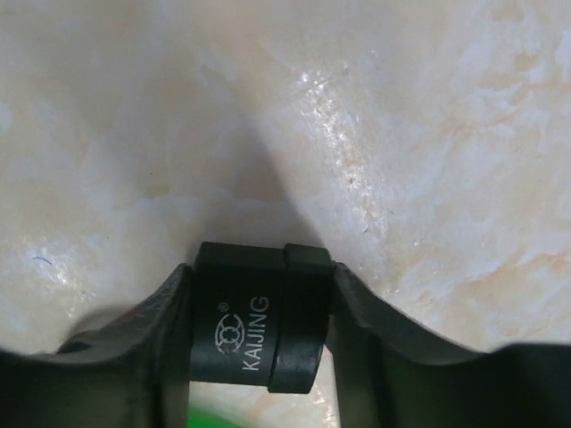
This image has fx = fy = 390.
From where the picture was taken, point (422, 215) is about 15.9 cm away.
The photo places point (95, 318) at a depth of 15.3 cm.
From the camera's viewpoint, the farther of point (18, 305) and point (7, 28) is point (18, 305).
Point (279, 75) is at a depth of 13.4 cm.
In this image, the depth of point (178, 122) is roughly 13.4 cm.
